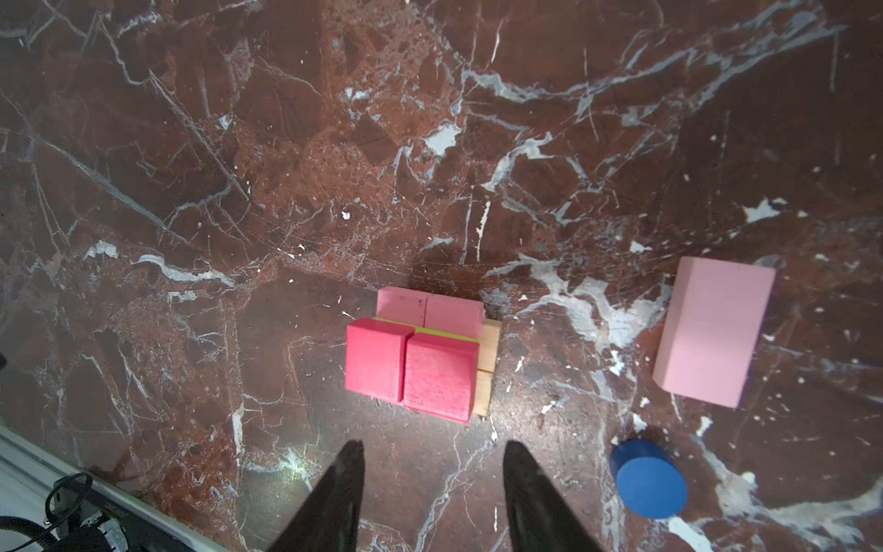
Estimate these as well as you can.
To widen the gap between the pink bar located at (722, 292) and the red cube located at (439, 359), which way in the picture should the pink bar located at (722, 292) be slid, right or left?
right
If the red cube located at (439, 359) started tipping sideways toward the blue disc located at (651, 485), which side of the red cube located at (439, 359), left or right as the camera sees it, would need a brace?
right
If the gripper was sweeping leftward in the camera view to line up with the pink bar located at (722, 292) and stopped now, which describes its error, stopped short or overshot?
overshot
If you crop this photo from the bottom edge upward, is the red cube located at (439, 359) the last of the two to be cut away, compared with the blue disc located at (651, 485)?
yes
